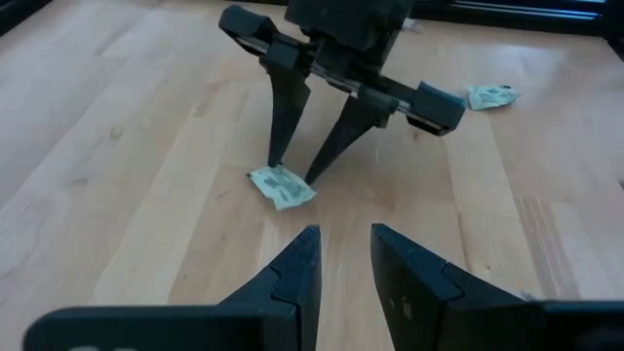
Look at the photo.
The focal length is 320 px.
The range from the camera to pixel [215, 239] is twenty-one centimetres.
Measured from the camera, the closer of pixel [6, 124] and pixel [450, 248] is pixel [450, 248].
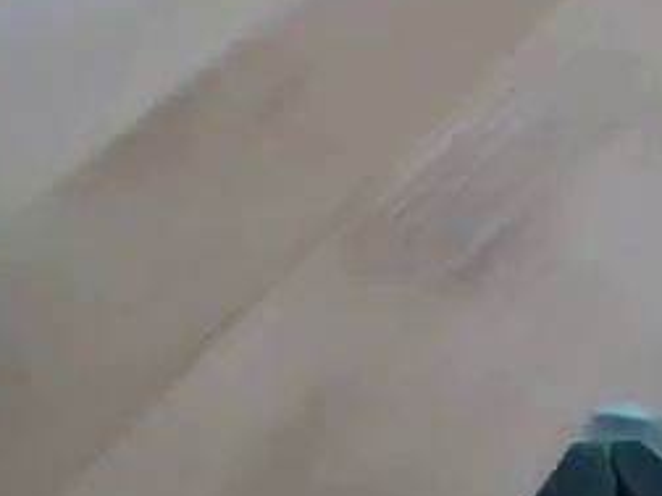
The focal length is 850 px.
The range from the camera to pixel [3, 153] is eighteen centimetres.
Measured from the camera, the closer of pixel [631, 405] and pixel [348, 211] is pixel [631, 405].
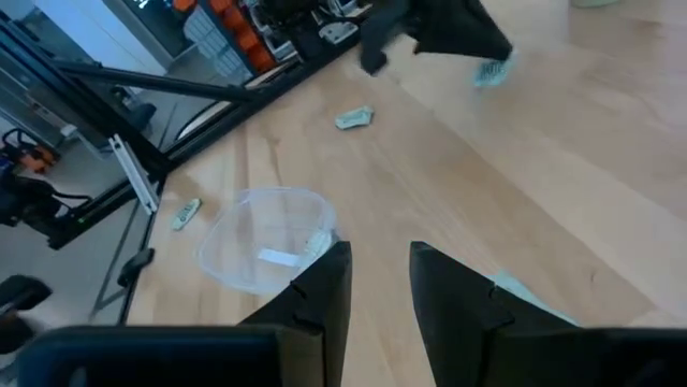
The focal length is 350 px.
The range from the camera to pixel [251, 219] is forty-one centimetres.
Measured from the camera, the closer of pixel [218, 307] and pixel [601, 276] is pixel [601, 276].
